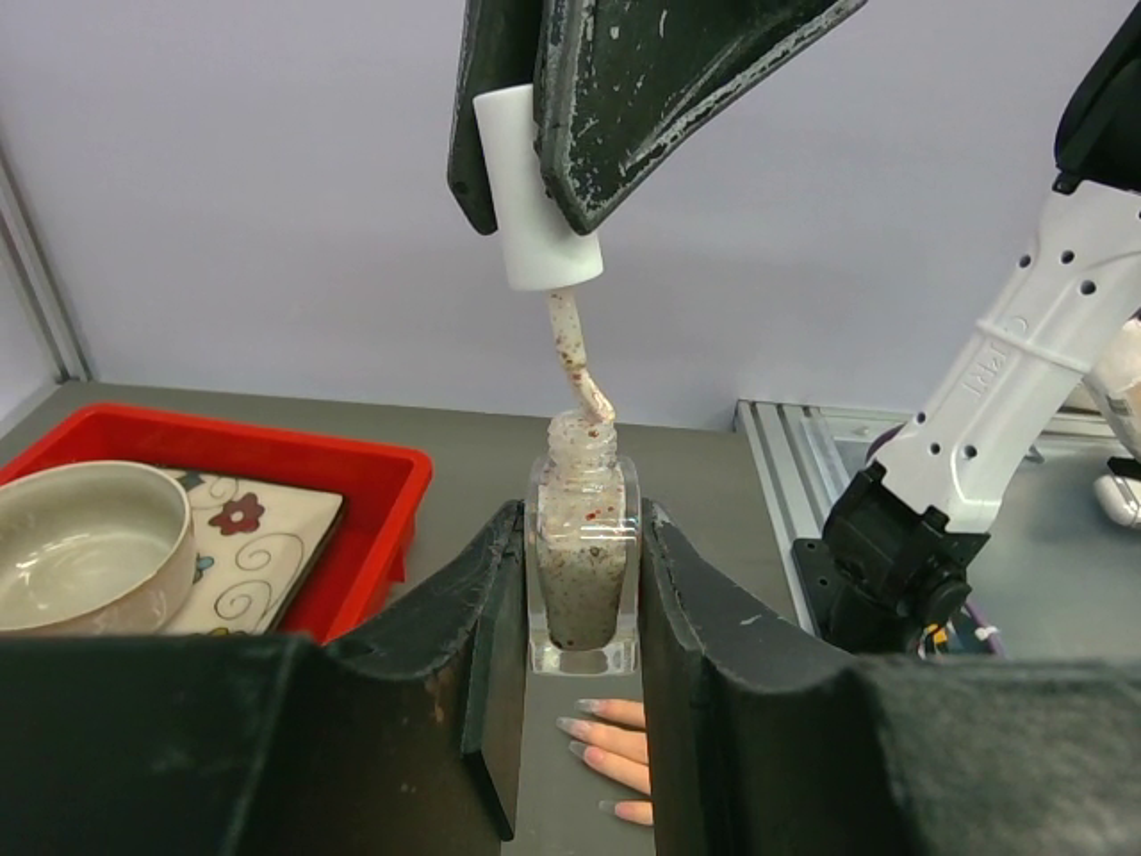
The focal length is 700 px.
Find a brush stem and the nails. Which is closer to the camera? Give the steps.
Brush stem: pixel (571, 348), depth ≈ 11.8 cm
Nails: pixel (574, 728), depth ≈ 44.3 cm
Compare the depths: 11.8 < 44.3
Answer: brush stem
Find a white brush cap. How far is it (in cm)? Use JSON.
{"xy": [535, 205], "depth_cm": 10.5}
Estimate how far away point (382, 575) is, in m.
0.44
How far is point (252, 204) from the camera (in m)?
0.65
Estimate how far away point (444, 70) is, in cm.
57.9
